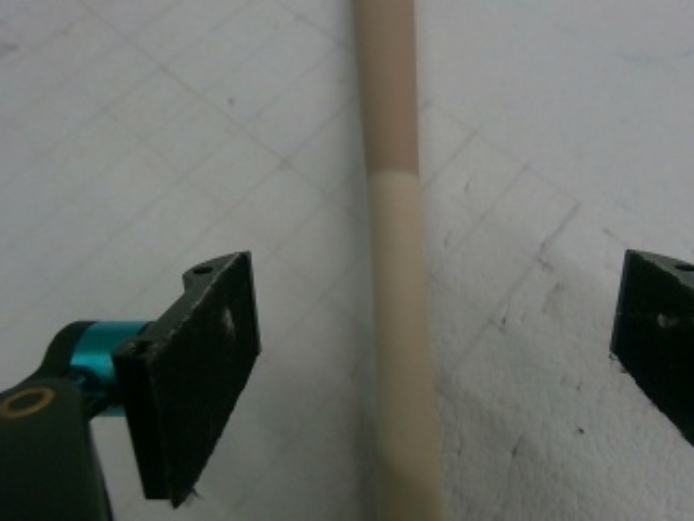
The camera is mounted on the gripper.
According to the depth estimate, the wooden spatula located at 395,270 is 12.7 cm from the camera.
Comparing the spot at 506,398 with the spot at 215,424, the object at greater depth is the spot at 506,398.
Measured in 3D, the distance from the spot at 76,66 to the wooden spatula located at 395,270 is 12.8 cm.
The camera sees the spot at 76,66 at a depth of 16.3 cm.
